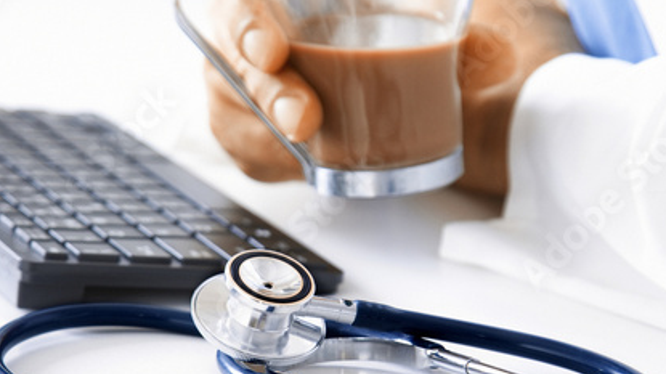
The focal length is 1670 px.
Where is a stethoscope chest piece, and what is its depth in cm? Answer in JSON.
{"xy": [259, 308], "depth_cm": 57.6}
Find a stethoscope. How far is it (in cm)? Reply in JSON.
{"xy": [341, 328], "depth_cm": 60.9}
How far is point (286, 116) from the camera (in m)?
0.719
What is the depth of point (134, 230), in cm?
69.1
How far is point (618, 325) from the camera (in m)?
0.678
